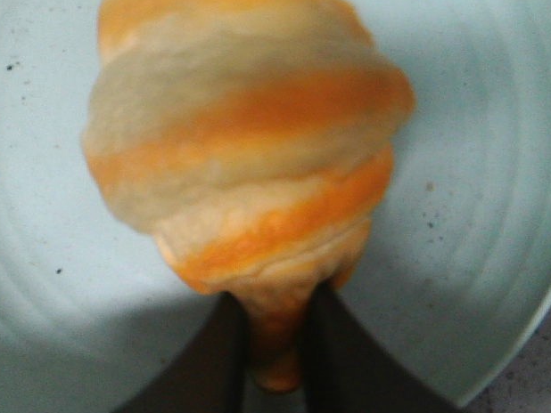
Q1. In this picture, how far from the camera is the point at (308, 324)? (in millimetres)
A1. Approx. 104 millimetres.

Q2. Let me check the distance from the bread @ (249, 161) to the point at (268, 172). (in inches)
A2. Approx. 0.2 inches.

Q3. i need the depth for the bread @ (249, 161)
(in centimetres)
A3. Approx. 8.7 centimetres.

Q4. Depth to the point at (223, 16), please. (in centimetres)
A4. Approx. 10.1 centimetres.

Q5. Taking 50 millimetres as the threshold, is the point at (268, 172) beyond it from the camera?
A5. Yes.

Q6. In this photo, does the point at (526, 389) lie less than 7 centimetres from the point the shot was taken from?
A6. No.

